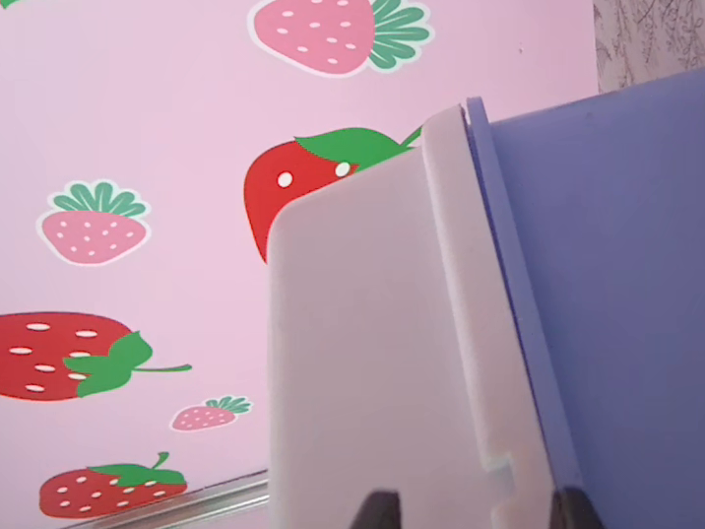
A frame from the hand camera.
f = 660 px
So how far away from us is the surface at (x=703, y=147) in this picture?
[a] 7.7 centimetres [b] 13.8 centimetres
b
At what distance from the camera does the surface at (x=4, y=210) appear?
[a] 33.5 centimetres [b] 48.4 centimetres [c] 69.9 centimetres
b
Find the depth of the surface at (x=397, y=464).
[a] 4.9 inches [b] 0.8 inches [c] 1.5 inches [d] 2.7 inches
a
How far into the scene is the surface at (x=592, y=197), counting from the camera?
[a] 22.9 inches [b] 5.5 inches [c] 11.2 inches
b
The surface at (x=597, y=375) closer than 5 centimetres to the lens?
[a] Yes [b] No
b
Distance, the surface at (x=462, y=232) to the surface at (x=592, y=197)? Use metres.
0.030 metres
